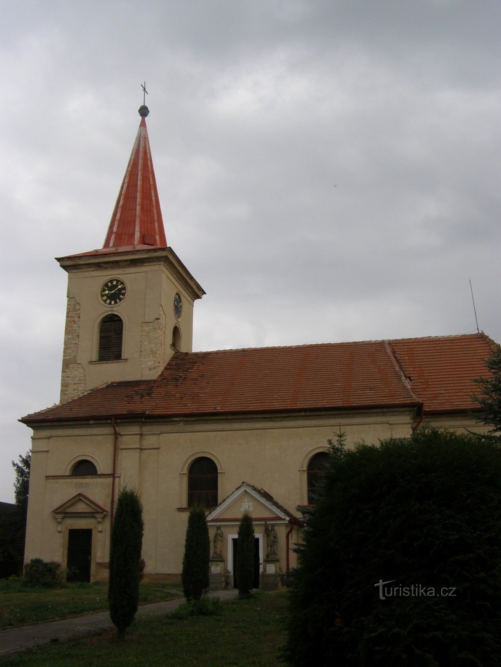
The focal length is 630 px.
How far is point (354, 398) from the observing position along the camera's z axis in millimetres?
21812

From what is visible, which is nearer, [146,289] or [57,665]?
[57,665]

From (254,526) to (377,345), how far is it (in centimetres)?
910

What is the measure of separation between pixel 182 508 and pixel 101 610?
7.63 m

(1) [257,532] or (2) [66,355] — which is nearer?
(1) [257,532]

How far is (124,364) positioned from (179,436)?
461cm

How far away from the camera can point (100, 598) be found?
16500mm

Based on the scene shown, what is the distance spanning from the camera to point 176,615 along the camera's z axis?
13211 mm

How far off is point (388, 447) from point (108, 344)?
20997 millimetres

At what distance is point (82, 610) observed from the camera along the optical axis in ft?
46.5

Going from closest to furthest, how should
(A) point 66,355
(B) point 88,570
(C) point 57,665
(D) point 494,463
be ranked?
(D) point 494,463 < (C) point 57,665 < (B) point 88,570 < (A) point 66,355

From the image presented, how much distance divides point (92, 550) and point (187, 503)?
366cm

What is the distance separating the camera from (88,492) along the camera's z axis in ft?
74.9

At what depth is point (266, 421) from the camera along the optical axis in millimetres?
22344

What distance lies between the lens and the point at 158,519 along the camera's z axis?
22234mm

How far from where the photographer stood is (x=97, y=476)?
75.2 feet

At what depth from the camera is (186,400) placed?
77.6ft

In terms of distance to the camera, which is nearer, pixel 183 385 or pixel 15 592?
pixel 15 592

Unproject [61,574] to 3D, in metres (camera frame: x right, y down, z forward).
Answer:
(-6.46, 8.28, 21.53)

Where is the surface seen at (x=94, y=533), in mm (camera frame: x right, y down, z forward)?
(-5557, 7130, 22312)

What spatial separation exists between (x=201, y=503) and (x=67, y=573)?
5.21 metres

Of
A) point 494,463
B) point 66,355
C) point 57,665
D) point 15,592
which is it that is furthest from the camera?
point 66,355

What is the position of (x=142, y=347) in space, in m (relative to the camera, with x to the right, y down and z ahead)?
(-4.44, 0.59, 25.81)
